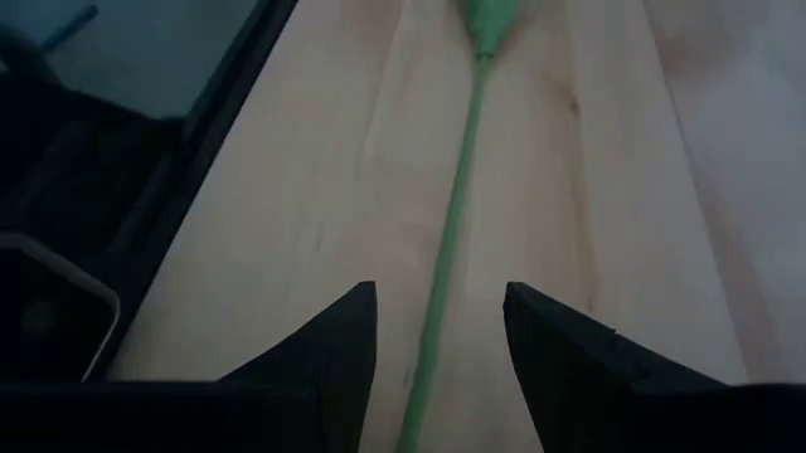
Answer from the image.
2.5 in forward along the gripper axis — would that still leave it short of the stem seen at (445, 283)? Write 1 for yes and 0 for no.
0
